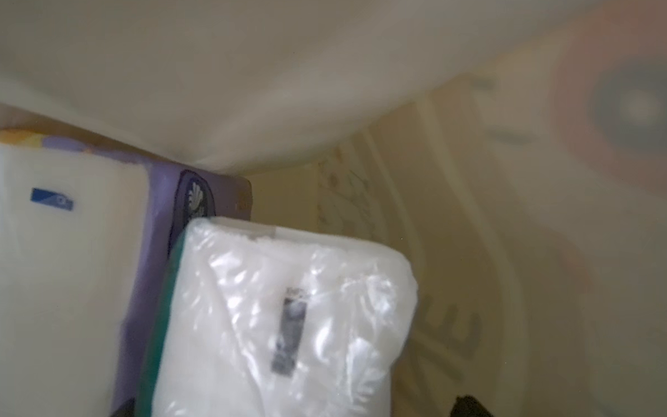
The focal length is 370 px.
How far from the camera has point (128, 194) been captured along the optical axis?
0.394 feet

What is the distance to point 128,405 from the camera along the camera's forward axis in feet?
0.280

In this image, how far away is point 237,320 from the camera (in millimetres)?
75

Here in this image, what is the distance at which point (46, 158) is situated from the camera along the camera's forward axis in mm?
115

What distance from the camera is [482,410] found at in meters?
0.094
